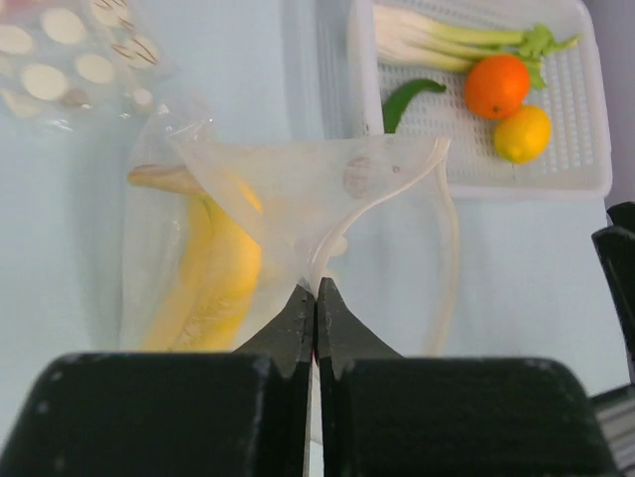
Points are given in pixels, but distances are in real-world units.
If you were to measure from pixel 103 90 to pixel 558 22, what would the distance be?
54.8 centimetres

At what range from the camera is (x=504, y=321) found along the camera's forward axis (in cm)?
51.7

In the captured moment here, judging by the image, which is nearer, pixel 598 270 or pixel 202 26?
pixel 202 26

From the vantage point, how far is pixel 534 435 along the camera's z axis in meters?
0.03

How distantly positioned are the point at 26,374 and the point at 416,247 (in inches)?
15.80

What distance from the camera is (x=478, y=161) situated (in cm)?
52.1

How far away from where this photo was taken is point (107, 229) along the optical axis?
1.109 ft

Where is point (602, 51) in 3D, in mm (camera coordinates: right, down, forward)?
(496, -334, 676)

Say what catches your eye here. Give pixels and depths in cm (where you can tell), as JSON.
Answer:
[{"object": "leek", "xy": [449, 36], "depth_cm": 47.3}, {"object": "banana", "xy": [214, 278]}, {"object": "pale zipper strip", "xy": [452, 224], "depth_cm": 49.7}]

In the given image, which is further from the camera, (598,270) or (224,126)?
(598,270)

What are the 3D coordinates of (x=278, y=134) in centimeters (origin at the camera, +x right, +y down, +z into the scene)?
(-4.5, -11.4, 41.3)

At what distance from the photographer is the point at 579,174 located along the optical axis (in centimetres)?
49.5

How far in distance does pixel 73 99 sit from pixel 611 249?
402 mm

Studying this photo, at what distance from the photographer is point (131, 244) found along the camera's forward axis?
0.34m

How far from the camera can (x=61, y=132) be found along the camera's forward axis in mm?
330

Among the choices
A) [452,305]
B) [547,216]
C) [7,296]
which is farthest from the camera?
[547,216]

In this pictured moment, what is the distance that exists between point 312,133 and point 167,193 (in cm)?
17.1

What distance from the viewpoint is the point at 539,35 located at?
50.7cm
